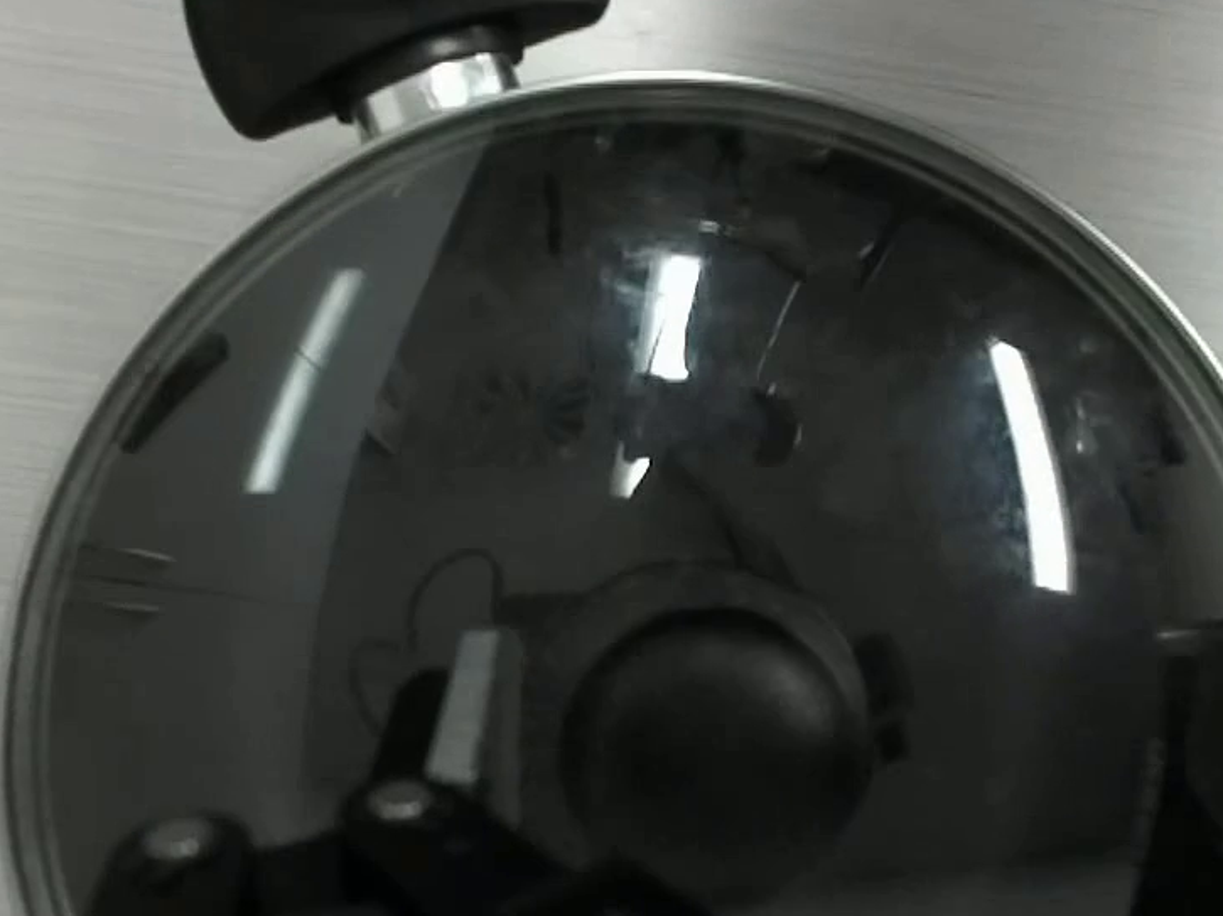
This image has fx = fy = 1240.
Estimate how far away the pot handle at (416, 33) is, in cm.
24.7
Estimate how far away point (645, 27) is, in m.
0.355
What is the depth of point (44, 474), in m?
0.344
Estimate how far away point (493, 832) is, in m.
0.112
